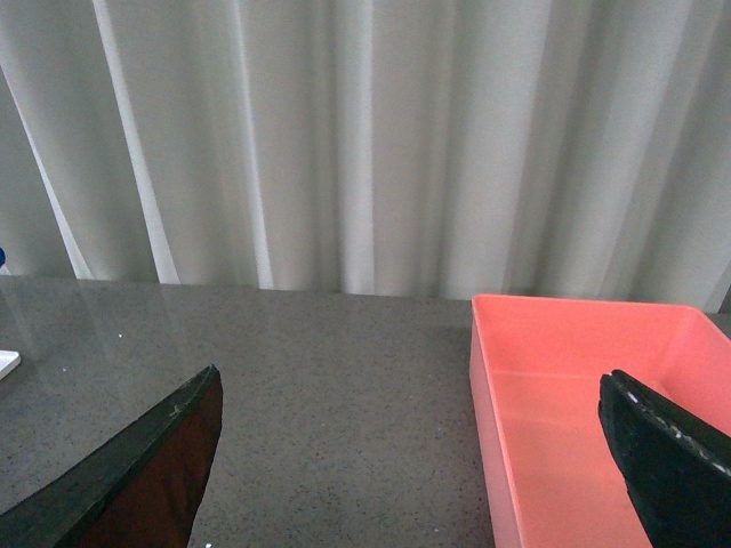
### 30 centimeters — is the spot at pixel [519, 376] closer than that to the camera?
No

### 100 centimeters — is the spot at pixel [56, 201] closer than that to the camera?
Yes

### 90 centimeters — is the spot at pixel [232, 477] closer than that to the camera?
Yes

### 20 centimeters — is the spot at pixel [244, 525] closer than that to the camera?
No

### 110 centimeters — is the spot at pixel [673, 40] closer than that to the camera?
Yes

### 83 centimeters — is the spot at pixel [447, 426] closer than that to the camera?
Yes

